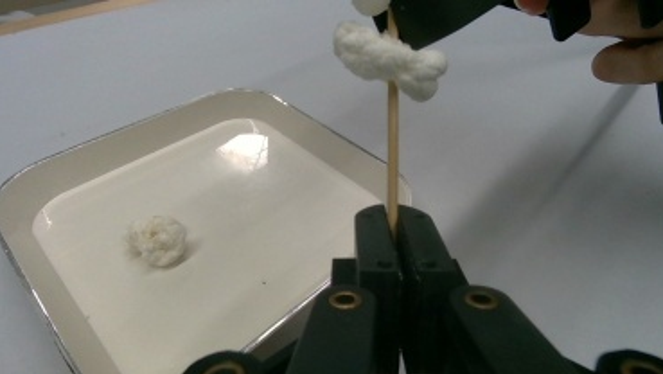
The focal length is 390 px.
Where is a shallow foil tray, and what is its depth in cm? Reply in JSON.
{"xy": [229, 164], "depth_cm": 21.8}
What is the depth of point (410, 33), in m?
0.08
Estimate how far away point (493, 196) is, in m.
0.21
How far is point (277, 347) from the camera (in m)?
0.14
